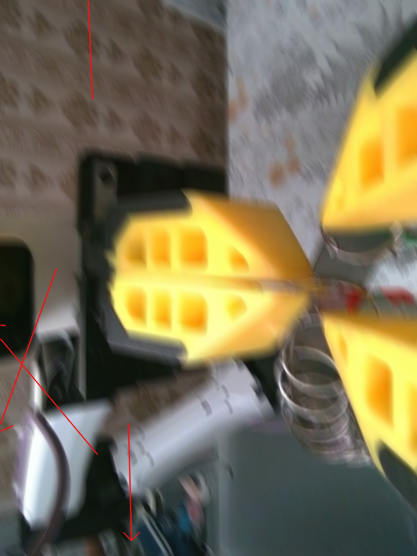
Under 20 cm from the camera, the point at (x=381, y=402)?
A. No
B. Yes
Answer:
B.
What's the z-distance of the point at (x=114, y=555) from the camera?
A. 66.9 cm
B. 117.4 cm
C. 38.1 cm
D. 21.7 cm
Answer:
B.
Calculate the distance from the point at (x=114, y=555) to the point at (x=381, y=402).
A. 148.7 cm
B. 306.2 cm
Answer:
A.
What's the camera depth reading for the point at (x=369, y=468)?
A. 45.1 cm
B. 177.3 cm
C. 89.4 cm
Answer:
A.
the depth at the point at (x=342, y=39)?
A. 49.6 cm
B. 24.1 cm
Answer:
A.
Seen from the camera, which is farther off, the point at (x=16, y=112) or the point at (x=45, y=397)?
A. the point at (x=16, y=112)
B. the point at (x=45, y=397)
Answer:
A.
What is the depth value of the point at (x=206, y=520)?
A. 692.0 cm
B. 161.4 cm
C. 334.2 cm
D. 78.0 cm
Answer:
D.
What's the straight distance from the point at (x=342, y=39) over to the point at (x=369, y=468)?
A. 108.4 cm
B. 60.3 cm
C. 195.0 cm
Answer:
B.
